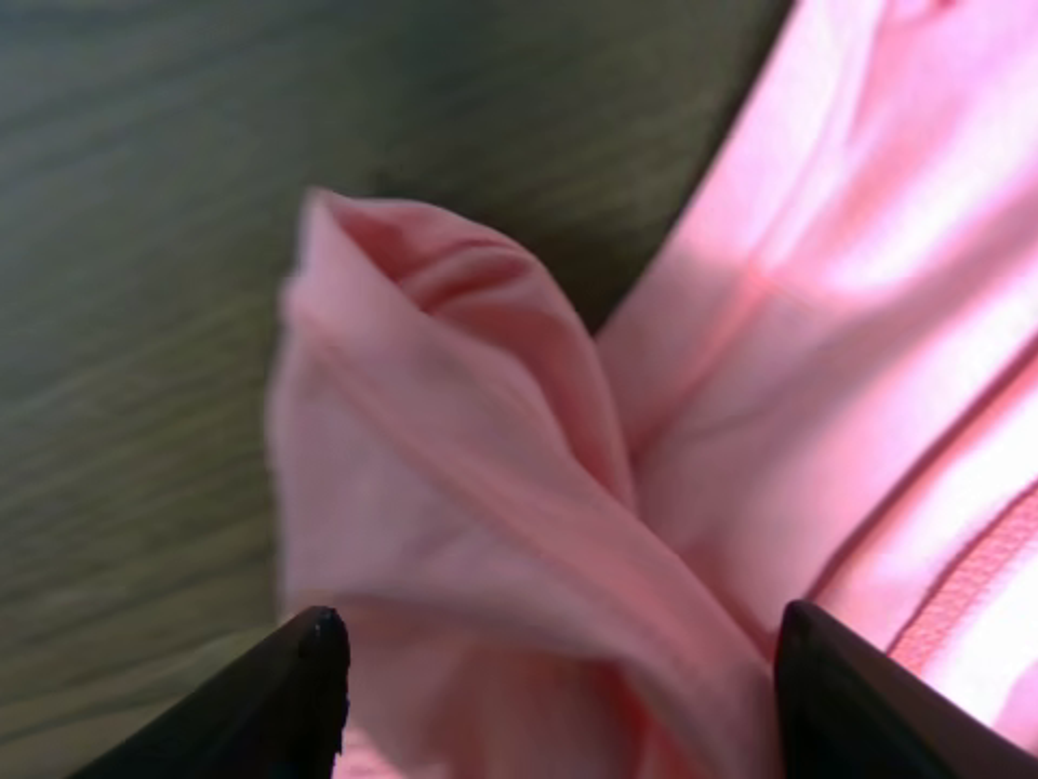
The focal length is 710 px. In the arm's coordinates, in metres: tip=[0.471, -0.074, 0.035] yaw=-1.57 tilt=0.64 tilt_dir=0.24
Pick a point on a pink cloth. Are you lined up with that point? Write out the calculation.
Pink cloth: at (883, 420)
Where the gripper would land if it went straight down: (540, 639)
Error right in the picture: about 0.056 m
Error up in the picture: about 0.034 m
Picture right, in the arm's axes = (cos(yaw), sin(yaw)) = (cos(-1.57), sin(-1.57)) = (0.001, -1.000)
Picture up, in the arm's axes = (-sin(yaw), cos(yaw)) = (1.000, 0.001)
Move = error right * picture right + error up * picture up = 0.056 * (0.001, -1.000) + 0.034 * (1.000, 0.001) = (0.034, -0.056) m
Target = tip + move = (0.471, -0.074) + (0.034, -0.056) = (0.505, -0.130) m
Length of the move = sqrt(0.034^2 + (-0.056)^2) = 0.066 m
Lined up (within 0.02 m)? 0.066 >= 0.02, so no
